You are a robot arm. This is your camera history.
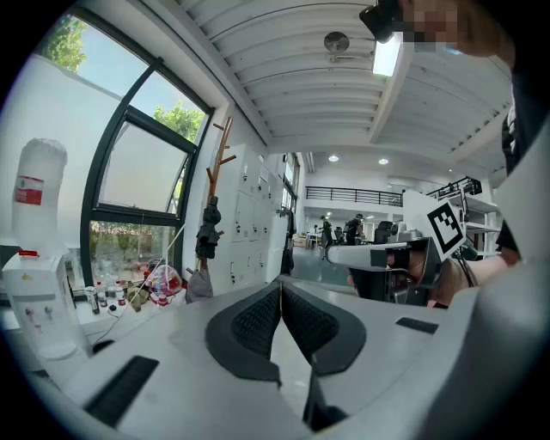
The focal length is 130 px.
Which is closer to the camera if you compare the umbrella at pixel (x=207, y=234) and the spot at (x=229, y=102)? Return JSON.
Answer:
{"result": "umbrella at pixel (x=207, y=234)"}
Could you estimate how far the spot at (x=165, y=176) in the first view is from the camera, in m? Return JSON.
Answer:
{"result_m": 1.11}
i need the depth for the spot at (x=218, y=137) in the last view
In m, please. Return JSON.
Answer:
{"result_m": 1.23}
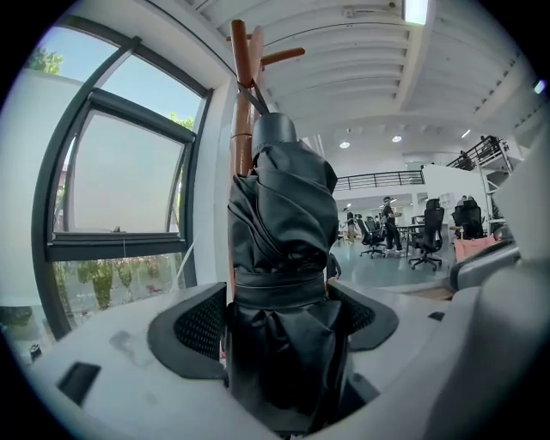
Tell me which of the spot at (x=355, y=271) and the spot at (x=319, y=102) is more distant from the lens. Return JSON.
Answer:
{"result": "spot at (x=355, y=271)"}
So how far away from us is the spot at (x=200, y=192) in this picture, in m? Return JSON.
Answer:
{"result_m": 0.81}
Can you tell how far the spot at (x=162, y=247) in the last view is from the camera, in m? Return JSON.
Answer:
{"result_m": 0.65}
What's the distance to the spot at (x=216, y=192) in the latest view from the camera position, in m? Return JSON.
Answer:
{"result_m": 0.73}
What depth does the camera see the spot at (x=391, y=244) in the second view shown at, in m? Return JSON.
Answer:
{"result_m": 3.10}
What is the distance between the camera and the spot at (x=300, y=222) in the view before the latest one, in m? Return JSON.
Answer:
{"result_m": 5.98}
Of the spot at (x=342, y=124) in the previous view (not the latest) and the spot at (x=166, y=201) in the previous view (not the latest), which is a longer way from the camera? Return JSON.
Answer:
{"result": "spot at (x=342, y=124) in the previous view (not the latest)"}
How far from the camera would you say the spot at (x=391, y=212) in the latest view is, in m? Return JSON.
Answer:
{"result_m": 3.14}
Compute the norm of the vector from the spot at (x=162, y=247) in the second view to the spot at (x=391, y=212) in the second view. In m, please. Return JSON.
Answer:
{"result_m": 4.84}
